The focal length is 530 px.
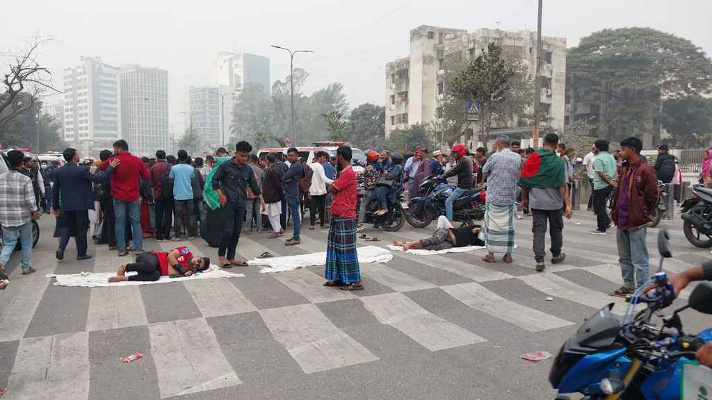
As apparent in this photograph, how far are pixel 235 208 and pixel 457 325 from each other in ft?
12.5

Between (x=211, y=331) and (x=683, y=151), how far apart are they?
32.2 meters

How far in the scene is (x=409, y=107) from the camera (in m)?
59.2

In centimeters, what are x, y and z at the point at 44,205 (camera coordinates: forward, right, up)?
(1666, -974, -18)

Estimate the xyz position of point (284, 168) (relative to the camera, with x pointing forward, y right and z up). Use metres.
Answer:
(11.89, -1.59, 0.71)

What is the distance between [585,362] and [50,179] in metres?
19.1

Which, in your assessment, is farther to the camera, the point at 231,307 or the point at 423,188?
the point at 423,188

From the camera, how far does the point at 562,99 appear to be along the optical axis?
53.0 meters

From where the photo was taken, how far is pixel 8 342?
4832 millimetres

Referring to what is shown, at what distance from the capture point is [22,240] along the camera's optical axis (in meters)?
7.59

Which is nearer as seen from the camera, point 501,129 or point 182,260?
point 182,260

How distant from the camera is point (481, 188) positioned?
1113 centimetres

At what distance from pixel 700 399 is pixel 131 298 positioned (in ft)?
18.5

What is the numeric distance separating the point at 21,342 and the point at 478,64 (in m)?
15.5

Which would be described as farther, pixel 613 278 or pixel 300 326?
pixel 613 278

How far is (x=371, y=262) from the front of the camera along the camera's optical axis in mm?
7992

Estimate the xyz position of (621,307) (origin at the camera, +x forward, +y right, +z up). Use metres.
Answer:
(5.70, 2.85, -1.15)

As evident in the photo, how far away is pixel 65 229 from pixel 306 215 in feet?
22.6

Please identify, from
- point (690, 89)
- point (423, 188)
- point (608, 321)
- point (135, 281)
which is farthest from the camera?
point (690, 89)

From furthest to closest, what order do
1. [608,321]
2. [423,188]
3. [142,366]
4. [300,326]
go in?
[423,188], [300,326], [142,366], [608,321]

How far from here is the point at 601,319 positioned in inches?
95.0

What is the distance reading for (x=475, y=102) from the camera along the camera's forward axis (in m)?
15.4

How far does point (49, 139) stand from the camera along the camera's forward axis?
67812 millimetres
